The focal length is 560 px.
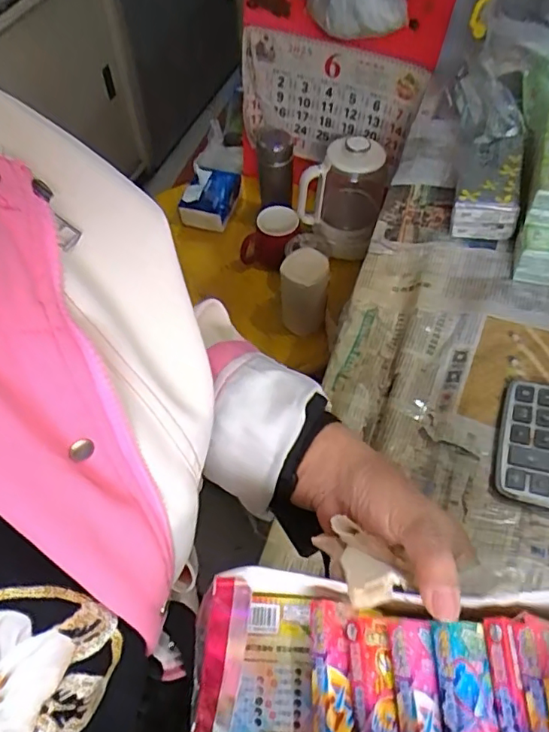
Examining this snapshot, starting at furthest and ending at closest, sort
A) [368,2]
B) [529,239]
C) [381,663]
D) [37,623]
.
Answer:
1. [368,2]
2. [529,239]
3. [381,663]
4. [37,623]

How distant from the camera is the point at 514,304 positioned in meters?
0.659

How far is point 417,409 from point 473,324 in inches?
5.34

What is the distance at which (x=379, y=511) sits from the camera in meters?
0.306

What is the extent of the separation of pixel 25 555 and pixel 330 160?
2.841 ft

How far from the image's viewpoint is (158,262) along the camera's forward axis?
0.280 metres

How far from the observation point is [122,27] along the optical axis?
1668 millimetres

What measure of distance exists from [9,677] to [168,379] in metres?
0.145

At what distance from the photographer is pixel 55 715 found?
0.242 metres

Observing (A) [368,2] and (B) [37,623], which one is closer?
(B) [37,623]

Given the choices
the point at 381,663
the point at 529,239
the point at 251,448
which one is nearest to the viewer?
the point at 381,663

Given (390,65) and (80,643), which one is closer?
(80,643)

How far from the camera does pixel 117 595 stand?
0.256 m

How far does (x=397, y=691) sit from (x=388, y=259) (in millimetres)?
571

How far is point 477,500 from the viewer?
51.5 centimetres

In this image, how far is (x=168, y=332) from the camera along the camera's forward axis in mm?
289

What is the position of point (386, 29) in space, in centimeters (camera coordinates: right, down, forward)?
(17.0, -51.2, 84.7)

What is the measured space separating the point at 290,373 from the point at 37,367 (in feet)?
0.621

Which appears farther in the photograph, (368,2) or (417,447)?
(368,2)

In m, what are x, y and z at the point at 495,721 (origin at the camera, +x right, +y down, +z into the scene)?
(0.103, 0.167, 0.260)

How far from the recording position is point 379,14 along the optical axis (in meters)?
0.792

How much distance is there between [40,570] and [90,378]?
8.2cm

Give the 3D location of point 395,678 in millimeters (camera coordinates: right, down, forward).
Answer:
(56, 146, 259)
